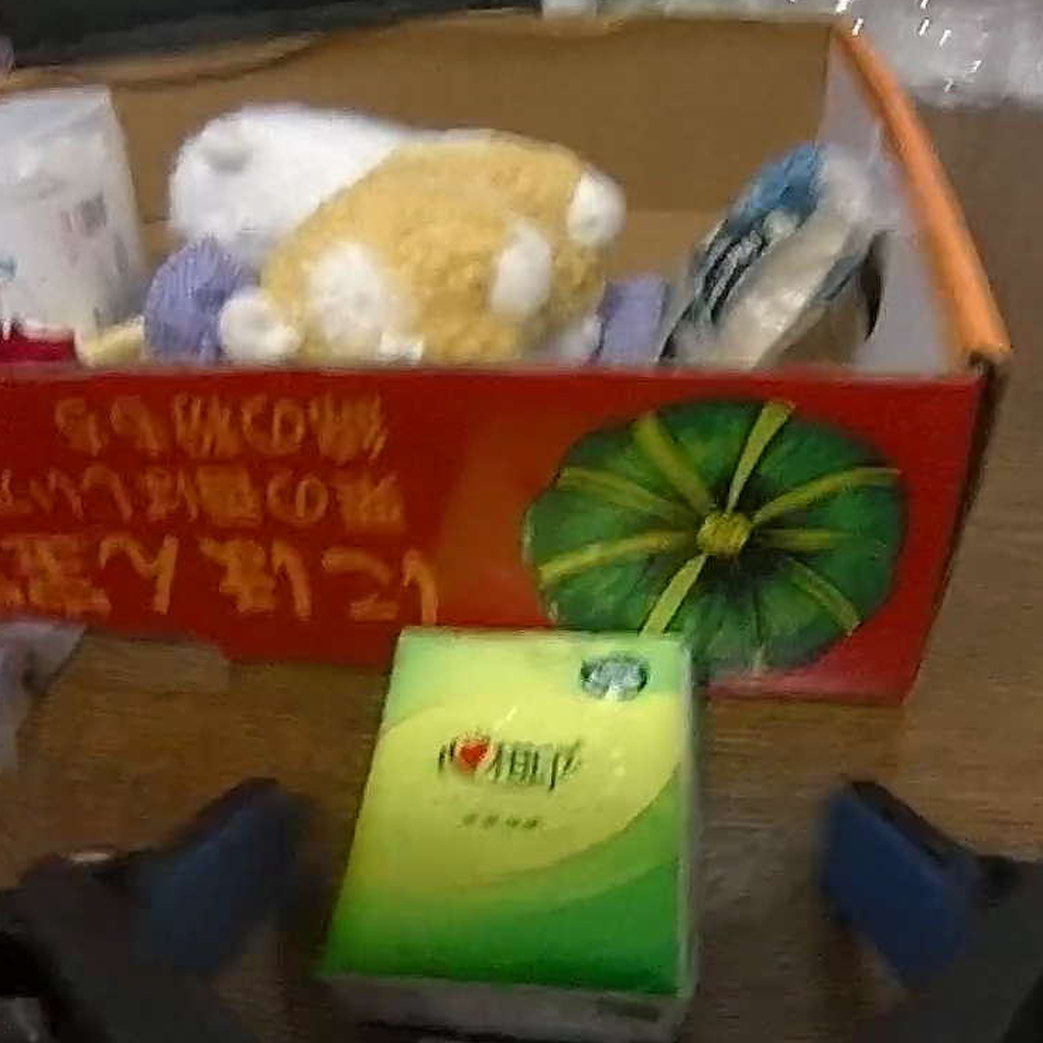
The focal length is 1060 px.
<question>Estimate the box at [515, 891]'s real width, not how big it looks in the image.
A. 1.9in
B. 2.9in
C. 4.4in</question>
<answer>A. 1.9in</answer>
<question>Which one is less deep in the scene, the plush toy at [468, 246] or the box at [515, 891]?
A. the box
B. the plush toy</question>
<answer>A. the box</answer>
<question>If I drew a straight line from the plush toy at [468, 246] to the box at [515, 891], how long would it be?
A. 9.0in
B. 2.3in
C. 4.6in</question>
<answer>C. 4.6in</answer>
